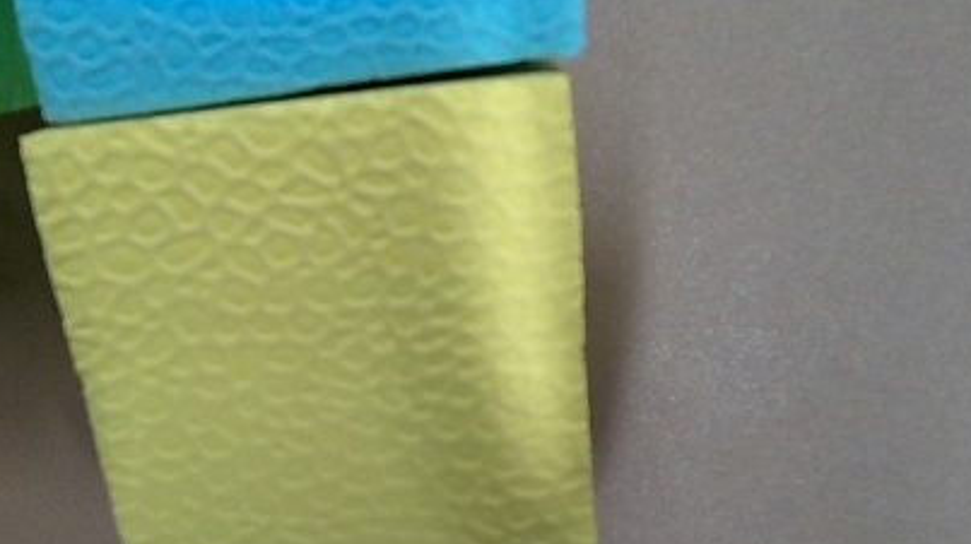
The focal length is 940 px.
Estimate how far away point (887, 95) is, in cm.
14.9
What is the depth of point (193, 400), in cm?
10.9
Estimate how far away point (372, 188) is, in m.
0.10
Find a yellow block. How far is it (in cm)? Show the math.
Location: (319, 292)
Edges: (83, 377), (581, 321)
Size in the image = √((581 - 83)² + (377 - 321)²) = 501 px
Real size ≈ 5.8 cm
Depth = focal length × real size / size in the image = 940 × 5.8 / 501 = 10.9 cm
